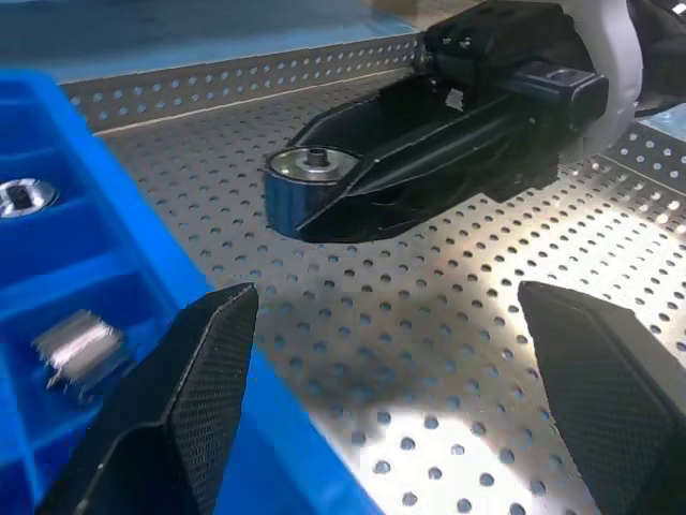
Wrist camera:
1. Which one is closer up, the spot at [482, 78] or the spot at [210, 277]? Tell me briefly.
Looks like the spot at [482, 78].
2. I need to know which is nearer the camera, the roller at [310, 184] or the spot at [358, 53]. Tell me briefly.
The roller at [310, 184], by the look of it.
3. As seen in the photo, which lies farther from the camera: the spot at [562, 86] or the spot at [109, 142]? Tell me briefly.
The spot at [109, 142] is the farther one.
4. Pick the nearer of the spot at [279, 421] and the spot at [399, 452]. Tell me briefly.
That's the spot at [279, 421].
